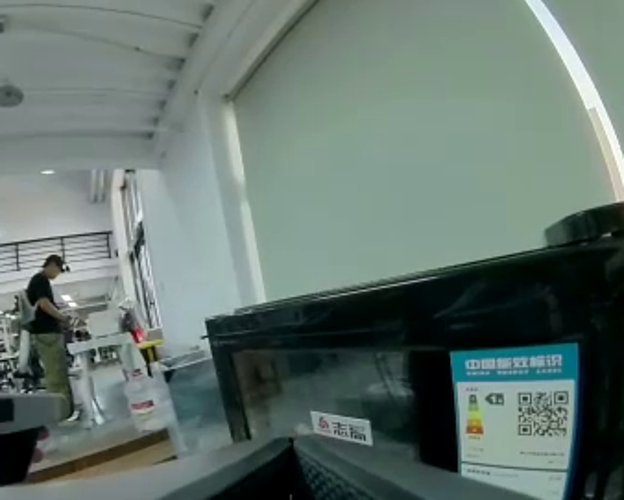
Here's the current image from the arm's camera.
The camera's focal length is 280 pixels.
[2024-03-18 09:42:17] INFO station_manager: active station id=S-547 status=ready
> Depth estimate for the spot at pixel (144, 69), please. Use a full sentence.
The spot at pixel (144, 69) is at a depth of 5.7 ft.
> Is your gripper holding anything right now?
No, I don't see anything held in my gripper.
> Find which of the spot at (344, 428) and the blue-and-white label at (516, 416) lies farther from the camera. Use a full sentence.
Comparing how far the spot at (344, 428) and the blue-and-white label at (516, 416) are from the camera, the farther is the spot at (344, 428).
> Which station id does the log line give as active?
S-547
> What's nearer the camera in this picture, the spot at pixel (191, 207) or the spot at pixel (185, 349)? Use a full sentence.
Of the spot at pixel (191, 207) and the spot at pixel (185, 349), the shallower in depth is the spot at pixel (191, 207).
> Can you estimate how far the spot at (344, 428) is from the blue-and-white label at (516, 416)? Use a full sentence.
The distance of the blue-and-white label at (516, 416) from the spot at (344, 428) is about 0.4 ft.
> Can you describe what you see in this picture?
I see a glossy black appliance or cabinet with labels on its front close to me, a large pale panel behind it, and a person in a dark cap and dark top standing in a bright, high-ceilinged room on the left.
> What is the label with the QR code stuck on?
It is stuck on the front of the glossy black appliance or cabinet.
